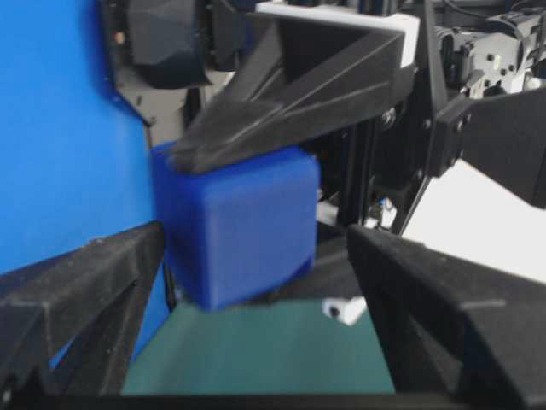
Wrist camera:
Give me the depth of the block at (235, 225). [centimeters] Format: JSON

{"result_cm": 15.5}

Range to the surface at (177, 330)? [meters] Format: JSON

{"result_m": 0.708}

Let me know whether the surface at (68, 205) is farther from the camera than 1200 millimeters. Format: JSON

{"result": false}

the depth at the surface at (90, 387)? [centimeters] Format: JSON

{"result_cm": 11.6}

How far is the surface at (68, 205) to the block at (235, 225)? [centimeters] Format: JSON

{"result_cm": 40.1}

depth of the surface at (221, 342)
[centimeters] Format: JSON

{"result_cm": 69.9}

